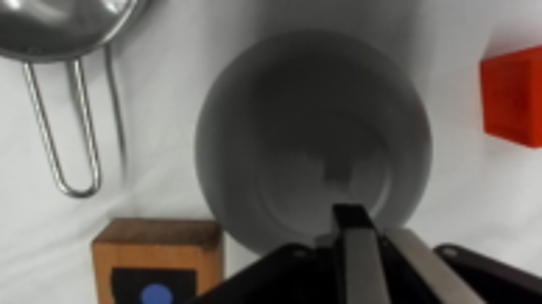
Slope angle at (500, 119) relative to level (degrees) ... 89
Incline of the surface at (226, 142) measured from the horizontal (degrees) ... 35
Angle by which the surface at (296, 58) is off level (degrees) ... 44
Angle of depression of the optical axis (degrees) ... 78
